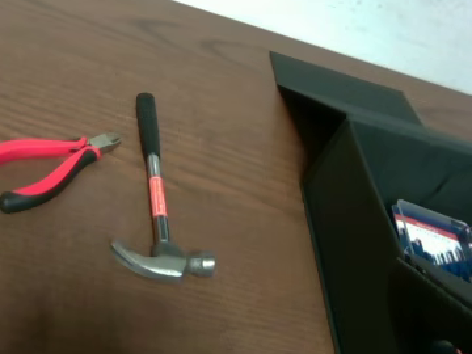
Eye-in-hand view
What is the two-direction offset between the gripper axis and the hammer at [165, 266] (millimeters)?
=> 9 millimeters to the left, 123 millimeters down
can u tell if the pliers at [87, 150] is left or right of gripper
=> left
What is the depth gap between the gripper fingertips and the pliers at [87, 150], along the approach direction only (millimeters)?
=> 205 millimeters
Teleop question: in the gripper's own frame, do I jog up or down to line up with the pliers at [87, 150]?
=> down
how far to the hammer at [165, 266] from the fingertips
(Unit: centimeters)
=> 17.8 centimeters
